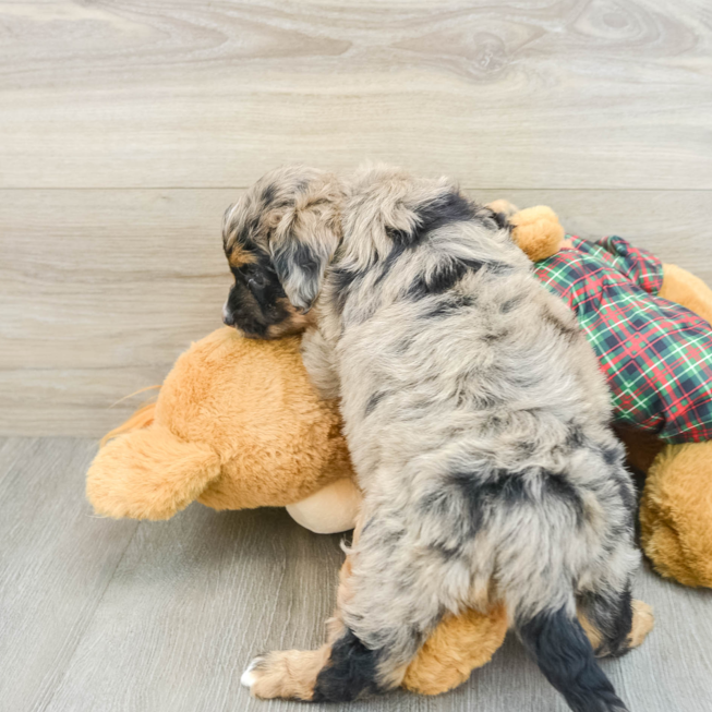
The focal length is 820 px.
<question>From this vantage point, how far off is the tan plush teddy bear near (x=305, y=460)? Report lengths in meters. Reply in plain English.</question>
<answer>Seen from the camera, the tan plush teddy bear near (x=305, y=460) lies at a depth of 0.471 m.</answer>
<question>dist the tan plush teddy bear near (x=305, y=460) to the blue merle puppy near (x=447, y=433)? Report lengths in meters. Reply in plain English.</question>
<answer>The distance separating the tan plush teddy bear near (x=305, y=460) and the blue merle puppy near (x=447, y=433) is roughly 0.121 m.</answer>
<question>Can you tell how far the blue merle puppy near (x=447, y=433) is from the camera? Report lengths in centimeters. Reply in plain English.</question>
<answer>The z-distance from the camera to the blue merle puppy near (x=447, y=433) is 38.7 cm.</answer>
